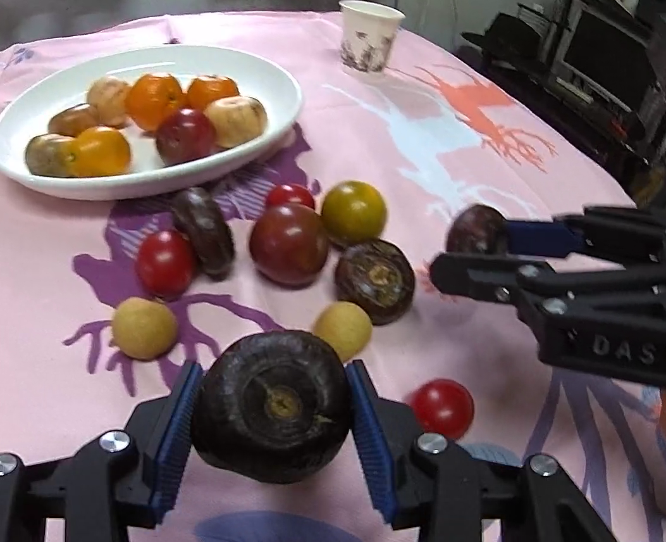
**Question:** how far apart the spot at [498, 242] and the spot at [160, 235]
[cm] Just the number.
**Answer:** 15.6

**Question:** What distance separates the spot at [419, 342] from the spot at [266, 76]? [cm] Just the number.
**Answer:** 26.8

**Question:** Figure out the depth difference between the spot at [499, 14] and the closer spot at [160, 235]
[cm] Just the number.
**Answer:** 85.6

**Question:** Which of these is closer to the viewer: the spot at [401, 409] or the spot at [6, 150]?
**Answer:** spot at [401, 409]

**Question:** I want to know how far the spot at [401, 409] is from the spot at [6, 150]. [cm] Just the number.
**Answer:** 30.3

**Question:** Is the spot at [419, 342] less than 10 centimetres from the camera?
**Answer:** No

